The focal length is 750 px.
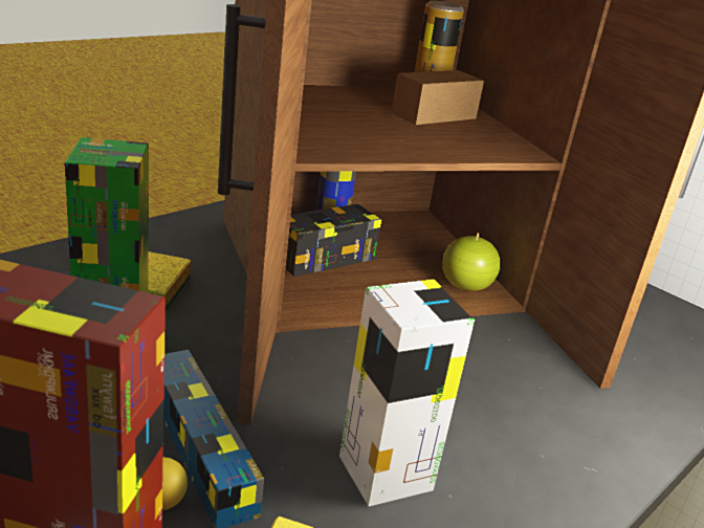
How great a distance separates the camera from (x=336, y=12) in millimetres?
1047

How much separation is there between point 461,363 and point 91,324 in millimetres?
333

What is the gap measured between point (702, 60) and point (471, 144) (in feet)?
0.964

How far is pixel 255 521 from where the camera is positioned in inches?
25.16

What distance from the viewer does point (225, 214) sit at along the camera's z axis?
112.5 centimetres

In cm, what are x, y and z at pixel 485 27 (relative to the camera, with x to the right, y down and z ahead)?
(18.9, -33.4, 106.4)

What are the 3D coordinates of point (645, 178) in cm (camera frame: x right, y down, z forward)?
(30.8, -9.0, 78.8)

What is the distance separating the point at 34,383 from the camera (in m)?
0.400

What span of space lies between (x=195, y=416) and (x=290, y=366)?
0.588ft

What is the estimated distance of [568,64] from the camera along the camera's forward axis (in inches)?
35.18

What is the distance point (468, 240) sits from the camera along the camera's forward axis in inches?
39.62

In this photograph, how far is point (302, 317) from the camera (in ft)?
3.003

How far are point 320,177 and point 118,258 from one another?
0.439 meters

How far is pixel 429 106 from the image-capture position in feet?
3.201

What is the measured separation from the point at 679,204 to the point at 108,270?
791 millimetres

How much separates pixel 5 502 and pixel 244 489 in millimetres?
211

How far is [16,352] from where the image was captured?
1.288ft

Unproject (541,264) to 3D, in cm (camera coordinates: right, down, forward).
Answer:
(24.5, 0.1, 97.3)
